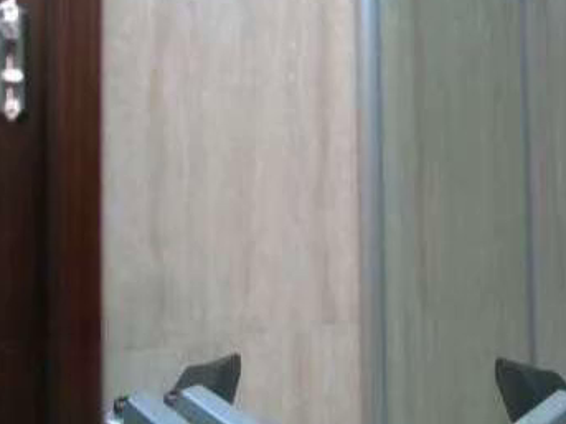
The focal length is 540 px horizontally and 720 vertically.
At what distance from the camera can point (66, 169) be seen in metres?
0.859

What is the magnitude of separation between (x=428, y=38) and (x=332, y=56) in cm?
20.0

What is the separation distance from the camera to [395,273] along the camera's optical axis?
1026 mm

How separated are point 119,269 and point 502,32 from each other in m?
0.680

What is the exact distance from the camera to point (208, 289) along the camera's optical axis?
963 millimetres

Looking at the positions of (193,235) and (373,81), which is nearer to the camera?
(193,235)

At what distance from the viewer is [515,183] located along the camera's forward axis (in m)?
0.782

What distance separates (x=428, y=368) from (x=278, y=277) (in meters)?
0.304

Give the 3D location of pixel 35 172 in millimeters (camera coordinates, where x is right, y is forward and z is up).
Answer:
(-411, 937, 51)

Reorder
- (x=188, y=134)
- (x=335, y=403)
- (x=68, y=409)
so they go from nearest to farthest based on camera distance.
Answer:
(x=68, y=409) < (x=188, y=134) < (x=335, y=403)

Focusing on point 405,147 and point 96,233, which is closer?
point 96,233

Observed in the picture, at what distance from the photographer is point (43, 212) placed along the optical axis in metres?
0.905

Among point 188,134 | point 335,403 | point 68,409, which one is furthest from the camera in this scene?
point 335,403

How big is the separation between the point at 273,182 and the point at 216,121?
0.135 metres

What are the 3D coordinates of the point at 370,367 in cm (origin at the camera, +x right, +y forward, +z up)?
(17.3, 105.2, -23.0)

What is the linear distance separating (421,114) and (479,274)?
262 millimetres

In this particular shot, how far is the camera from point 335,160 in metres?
1.076

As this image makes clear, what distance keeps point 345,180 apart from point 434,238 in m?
0.221

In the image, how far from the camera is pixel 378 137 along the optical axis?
3.520ft

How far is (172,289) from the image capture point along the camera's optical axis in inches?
36.85

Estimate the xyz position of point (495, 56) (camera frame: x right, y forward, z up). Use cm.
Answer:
(34.1, 82.3, 18.7)

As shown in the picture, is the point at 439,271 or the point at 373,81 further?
the point at 373,81

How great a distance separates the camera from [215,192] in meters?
0.970
